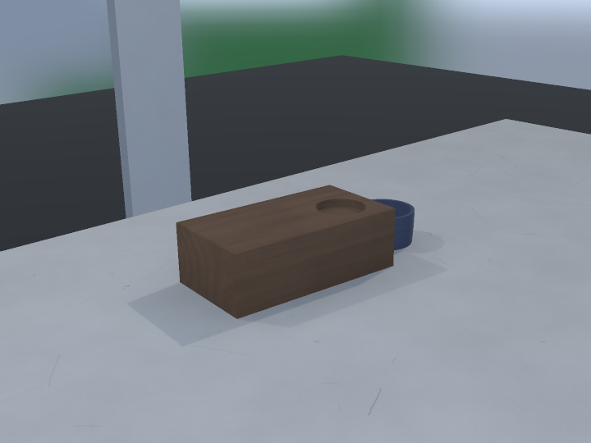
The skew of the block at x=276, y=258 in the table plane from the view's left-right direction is 37 deg.
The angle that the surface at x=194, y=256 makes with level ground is 90 deg.
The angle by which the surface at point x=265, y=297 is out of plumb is 0 deg.
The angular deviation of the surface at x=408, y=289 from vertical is 90 deg.
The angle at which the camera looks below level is 20 deg.
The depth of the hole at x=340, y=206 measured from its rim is 0.5 centimeters.
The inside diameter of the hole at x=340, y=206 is 2.9 centimeters.
